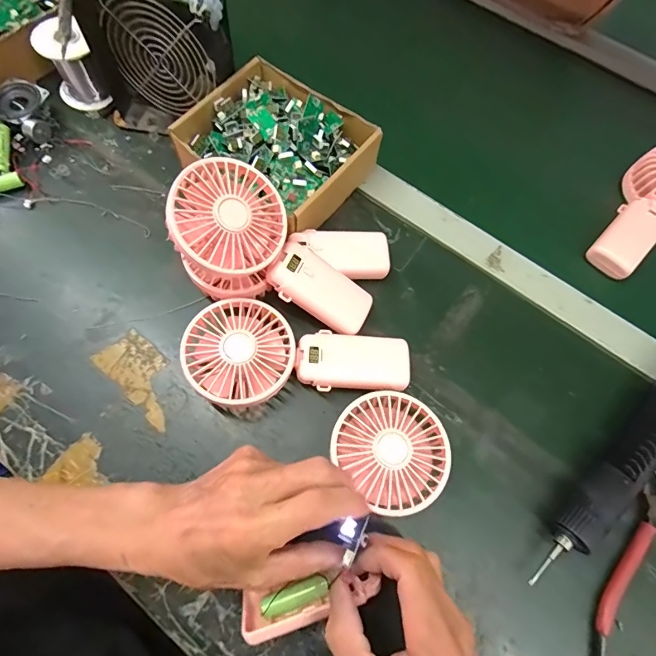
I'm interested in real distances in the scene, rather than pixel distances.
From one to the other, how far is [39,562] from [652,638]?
0.433 metres

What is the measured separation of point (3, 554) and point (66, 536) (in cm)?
3.6

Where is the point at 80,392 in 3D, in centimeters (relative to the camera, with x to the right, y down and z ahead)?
(-20.8, 5.5, 34.3)

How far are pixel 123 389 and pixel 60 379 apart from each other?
0.181 feet

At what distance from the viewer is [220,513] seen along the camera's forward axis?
235 mm

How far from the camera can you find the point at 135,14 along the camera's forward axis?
37.1 cm

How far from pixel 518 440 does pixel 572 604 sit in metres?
0.120

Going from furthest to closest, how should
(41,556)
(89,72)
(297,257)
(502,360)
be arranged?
(89,72), (502,360), (297,257), (41,556)

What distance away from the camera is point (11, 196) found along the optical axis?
1.341 ft

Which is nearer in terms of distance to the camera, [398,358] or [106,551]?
[106,551]

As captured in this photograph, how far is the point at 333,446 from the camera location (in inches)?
11.89

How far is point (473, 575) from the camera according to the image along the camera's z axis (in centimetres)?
32.1

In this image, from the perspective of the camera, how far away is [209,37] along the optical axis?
38.4 centimetres

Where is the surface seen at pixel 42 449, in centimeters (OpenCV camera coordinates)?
(-22.9, 9.7, 32.6)

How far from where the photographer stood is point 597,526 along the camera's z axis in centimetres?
30.1

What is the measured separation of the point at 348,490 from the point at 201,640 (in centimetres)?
16.2

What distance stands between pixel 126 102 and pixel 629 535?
639 millimetres

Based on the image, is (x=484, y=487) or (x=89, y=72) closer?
(x=484, y=487)

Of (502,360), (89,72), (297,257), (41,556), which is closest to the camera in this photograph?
(41,556)

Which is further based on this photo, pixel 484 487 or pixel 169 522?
pixel 484 487

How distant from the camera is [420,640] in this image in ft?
0.734

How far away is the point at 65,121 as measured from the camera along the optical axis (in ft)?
1.488

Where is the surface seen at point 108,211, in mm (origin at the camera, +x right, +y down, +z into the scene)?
(-223, -118, 414)
